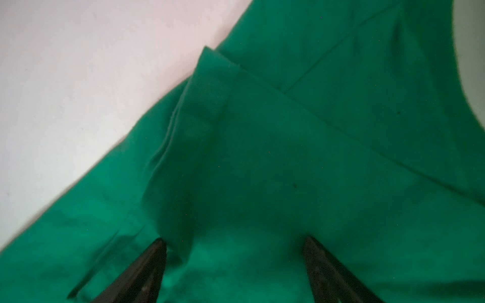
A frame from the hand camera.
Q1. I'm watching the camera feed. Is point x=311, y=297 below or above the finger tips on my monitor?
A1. Below.

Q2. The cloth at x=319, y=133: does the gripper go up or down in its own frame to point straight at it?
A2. Up.

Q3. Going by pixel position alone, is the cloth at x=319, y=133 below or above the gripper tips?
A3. Above.

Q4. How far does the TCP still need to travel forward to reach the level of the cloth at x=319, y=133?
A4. 27 millimetres.

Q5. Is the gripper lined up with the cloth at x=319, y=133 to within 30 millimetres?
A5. No.

